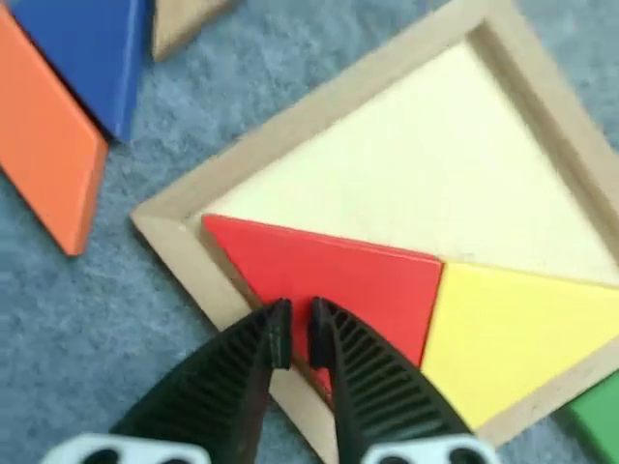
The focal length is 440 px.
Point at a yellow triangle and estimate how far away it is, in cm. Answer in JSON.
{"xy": [512, 329], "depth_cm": 12.1}
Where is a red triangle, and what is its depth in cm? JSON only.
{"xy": [338, 279], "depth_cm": 11.8}
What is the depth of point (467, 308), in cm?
11.9
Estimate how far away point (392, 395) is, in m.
0.084
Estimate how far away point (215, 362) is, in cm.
9.6
